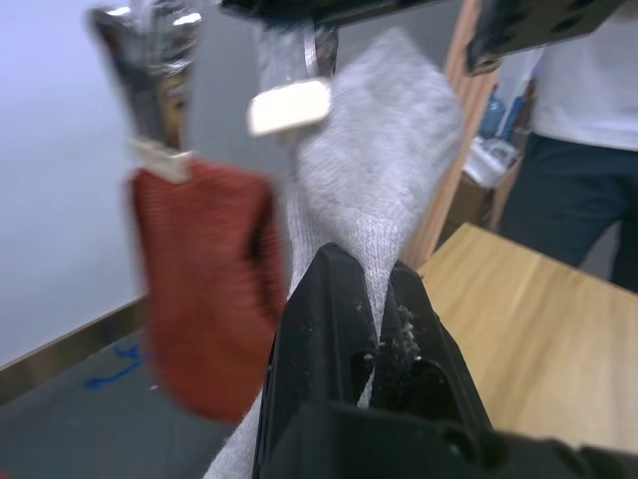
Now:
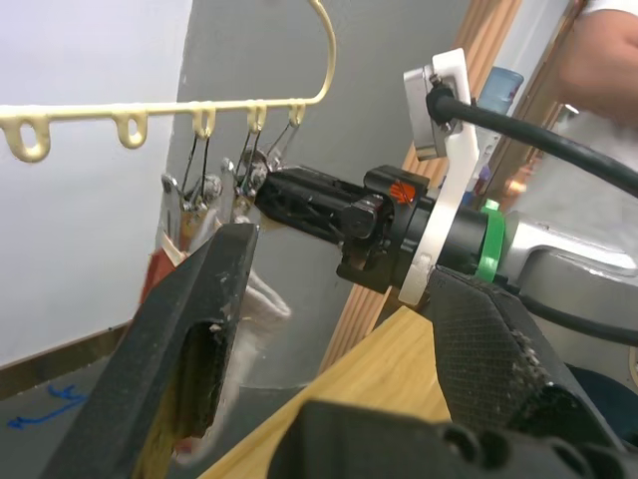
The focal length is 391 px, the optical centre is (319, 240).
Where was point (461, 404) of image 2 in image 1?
on the gripper
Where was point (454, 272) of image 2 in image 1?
on the gripper
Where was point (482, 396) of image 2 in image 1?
on the gripper
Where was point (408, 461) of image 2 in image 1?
on the gripper
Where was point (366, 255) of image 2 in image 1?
moved
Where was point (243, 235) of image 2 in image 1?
on the gripper
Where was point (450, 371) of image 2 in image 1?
on the gripper
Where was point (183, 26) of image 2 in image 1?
out of view
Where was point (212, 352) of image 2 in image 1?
on the gripper
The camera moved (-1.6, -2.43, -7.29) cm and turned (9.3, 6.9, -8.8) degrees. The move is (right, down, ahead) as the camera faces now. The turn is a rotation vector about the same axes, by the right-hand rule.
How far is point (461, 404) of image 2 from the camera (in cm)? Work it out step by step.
In image 1: it moves with the camera, so can't triangulate
Depth by eye: about 7.6 cm
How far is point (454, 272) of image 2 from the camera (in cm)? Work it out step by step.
In image 1: it moves with the camera, so can't triangulate
Depth by eye: about 9.7 cm
